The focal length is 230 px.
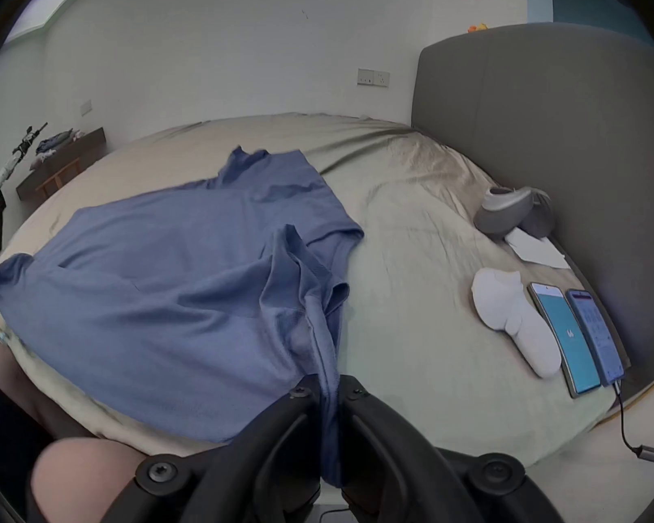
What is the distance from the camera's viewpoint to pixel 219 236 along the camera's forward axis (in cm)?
26.4

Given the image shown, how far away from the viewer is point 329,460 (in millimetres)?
73

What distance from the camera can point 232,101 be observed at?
1.108 m

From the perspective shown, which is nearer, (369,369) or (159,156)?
(369,369)

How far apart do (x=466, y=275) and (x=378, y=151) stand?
1.525 ft

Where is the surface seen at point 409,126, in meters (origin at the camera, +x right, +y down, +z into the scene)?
(0.488, -0.825, 1.187)

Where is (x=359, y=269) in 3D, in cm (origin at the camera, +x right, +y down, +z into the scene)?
(3.4, 0.8, 23.6)

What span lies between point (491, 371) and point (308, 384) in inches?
6.59

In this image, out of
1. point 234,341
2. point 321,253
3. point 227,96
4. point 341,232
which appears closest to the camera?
point 234,341

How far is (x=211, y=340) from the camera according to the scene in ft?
0.525

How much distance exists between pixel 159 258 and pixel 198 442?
0.215m

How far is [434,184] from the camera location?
42.7 cm

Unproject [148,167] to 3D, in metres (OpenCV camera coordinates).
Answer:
(-0.559, -0.309, 0.551)

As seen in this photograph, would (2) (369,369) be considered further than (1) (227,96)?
No

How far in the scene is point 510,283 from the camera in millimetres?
186

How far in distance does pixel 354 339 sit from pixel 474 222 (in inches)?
11.41

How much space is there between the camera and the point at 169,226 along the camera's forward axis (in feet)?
0.933

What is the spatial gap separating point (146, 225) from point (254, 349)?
291 mm

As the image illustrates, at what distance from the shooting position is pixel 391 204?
33.6cm

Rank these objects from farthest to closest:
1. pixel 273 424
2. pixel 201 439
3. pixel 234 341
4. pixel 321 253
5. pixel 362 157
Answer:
pixel 362 157
pixel 321 253
pixel 234 341
pixel 201 439
pixel 273 424

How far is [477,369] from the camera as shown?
0.154 m

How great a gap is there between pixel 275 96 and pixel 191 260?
51.61 inches

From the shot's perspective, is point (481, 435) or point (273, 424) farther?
point (481, 435)
